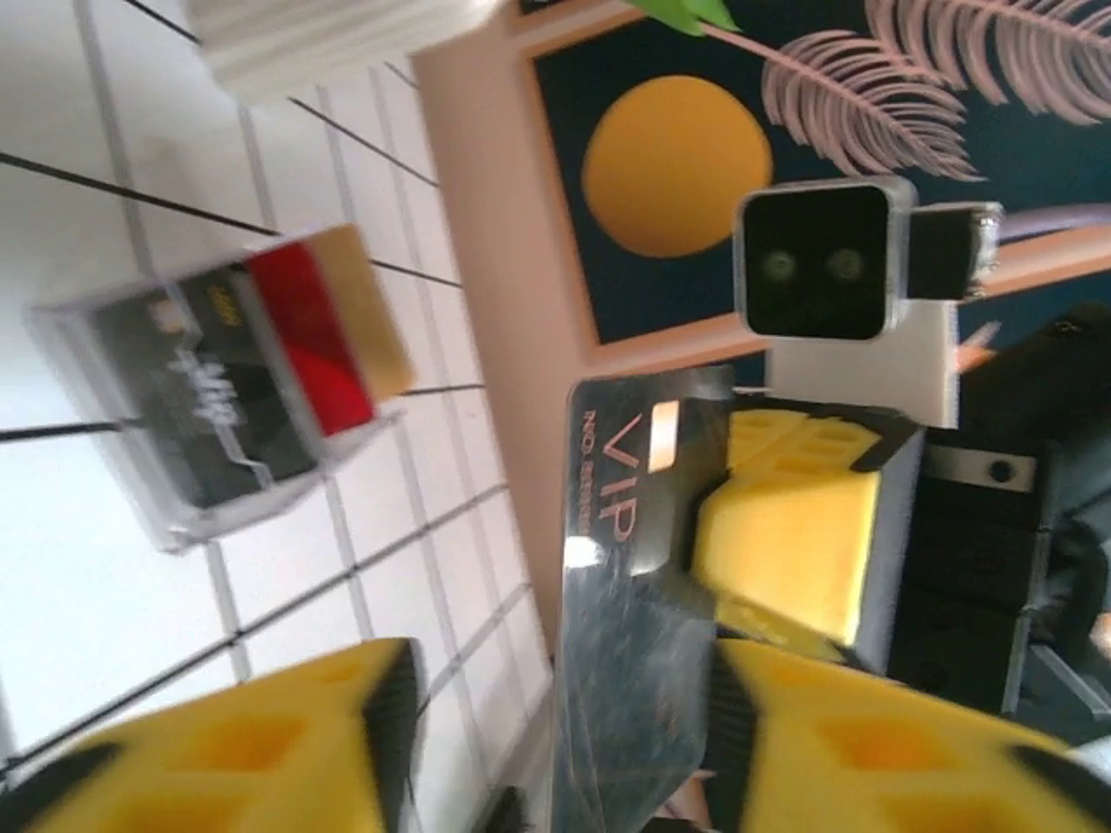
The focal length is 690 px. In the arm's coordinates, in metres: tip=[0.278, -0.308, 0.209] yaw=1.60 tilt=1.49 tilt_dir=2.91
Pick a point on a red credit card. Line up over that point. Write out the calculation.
Red credit card: pixel (287, 276)
Where the gripper would land: left of the picture
Error right in the picture ≈ 0.022 m
Error up in the picture ≈ 0.213 m
Picture right, in the arm's axes = (cos(yaw), sin(yaw)) = (cos(1.60), sin(1.60)) = (-0.029, 1.000)
Picture up, in the arm's axes = (-sin(yaw), cos(yaw)) = (-1.000, -0.029)
Move = error right × picture right + error up × picture up = 0.022 × (-0.029, 1.000) + 0.213 × (-1.000, -0.029) = (-0.214, 0.016) m
Goal = tip + move = (0.278, -0.308) + (-0.214, 0.016) = (0.064, -0.292) m
Distance to move = √((-0.214)² + 0.016²) = 0.215 m
Lined up to begin with (within 0.02 m)? 0.215 ≥ 0.02, so no
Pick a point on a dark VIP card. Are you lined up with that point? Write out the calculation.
Dark VIP card: pixel (210, 406)
Where the gripper would land: left of the picture
Error right in the picture ≈ 0.041 m
Error up in the picture ≈ 0.158 m
Picture right, in the arm's axes = (cos(yaw), sin(yaw)) = (cos(1.60), sin(1.60)) = (-0.029, 1.000)
Picture up, in the arm's axes = (-sin(yaw), cos(yaw)) = (-1.000, -0.029)
Move = error right × picture right + error up × picture up = 0.041 × (-0.029, 1.000) + 0.158 × (-1.000, -0.029) = (-0.159, 0.036) m
Goal = tip + move = (0.278, -0.308) + (-0.159, 0.036) = (0.119, -0.272) m
Distance to move = √((-0.159)² + 0.036²) = 0.163 m
Lined up (within 0.02 m)? 0.163 ≥ 0.02, so no
